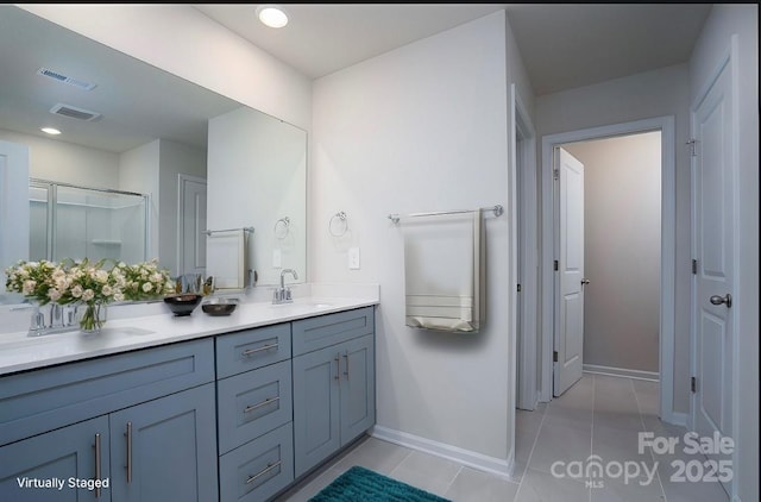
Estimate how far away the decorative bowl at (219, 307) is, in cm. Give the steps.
Edge pixels: (201, 307), (237, 306)
True size ≈ 17.7 cm
Size in the image = √((237 - 201)² + (307 - 306)²) = 36 px
Focal length ≈ 400 px
Depth = focal length × true size / size in the image = 400 × 17.7 / 36 = 196.7 cm
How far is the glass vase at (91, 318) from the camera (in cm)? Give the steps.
Edge pixels: (93, 303), (93, 333)
True size ≈ 11.1 cm
Size in the image = 333 - 303 = 30 px
Depth = focal length × true size / size in the image = 400 × 11.1 / 30 = 148.0 cm
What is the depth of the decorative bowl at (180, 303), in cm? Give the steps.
Edge pixels: (163, 301), (202, 297)
True size ≈ 18.8 cm
Size in the image = √((202 - 163)² + (301 - 297)²) = 39 px
Depth = focal length × true size / size in the image = 400 × 18.8 / 39 = 192.8 cm
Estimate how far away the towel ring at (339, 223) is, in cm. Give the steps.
Edge pixels: (339, 210), (339, 236)
True size ≈ 17.2 cm
Size in the image = 236 - 210 = 26 px
Depth = focal length × true size / size in the image = 400 × 17.2 / 26 = 264.6 cm
